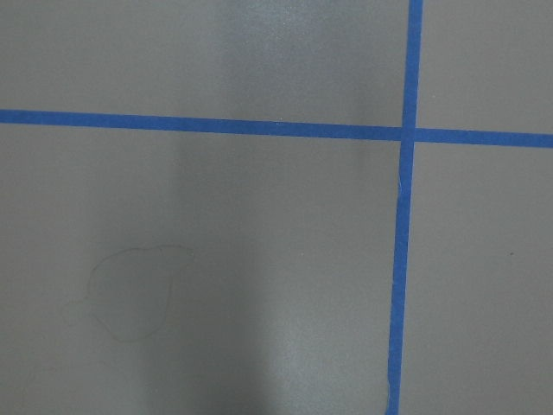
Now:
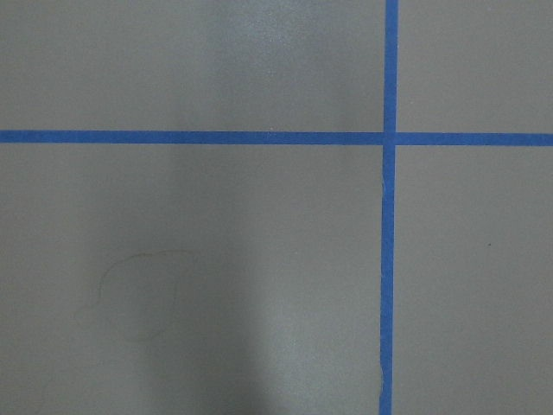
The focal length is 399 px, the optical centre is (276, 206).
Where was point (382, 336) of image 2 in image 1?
[391, 348]
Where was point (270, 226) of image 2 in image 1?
[274, 224]
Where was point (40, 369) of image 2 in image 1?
[21, 367]
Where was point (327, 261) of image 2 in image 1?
[335, 264]
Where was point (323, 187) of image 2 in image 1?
[334, 184]
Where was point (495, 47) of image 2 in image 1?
[527, 40]
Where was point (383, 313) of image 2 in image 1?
[393, 323]
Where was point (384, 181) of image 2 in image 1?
[401, 181]
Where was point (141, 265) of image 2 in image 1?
[134, 260]
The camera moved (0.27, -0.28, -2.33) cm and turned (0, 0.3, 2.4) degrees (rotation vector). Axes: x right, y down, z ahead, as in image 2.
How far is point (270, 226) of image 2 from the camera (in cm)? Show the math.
In image 1: (274, 224)
Lens distortion: small
With the camera's turn undone = (274, 224) rotated by (0, -0.3, -2.4) degrees = (273, 224)
Shift in x = 273 - 270 = 3 px, too small to triangulate
Depth by eye ≈ 31.6 cm
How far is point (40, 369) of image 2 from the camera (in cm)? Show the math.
In image 1: (21, 367)
Lens distortion: small
With the camera's turn undone = (21, 367) rotated by (0, -0.3, -2.4) degrees = (25, 378)
Shift in x = 25 - 40 = -15 px
Pixels from centre = 25 - 276 = -251 px
Depth = (focal length · move right - pixels from centre · move ahead) / shift = (399 · 0.27 - (-251) · (-2.33)) / (-15) = (107.73 - 584.83) / (-15) = -477.1 / (-15) = 31.8 cm
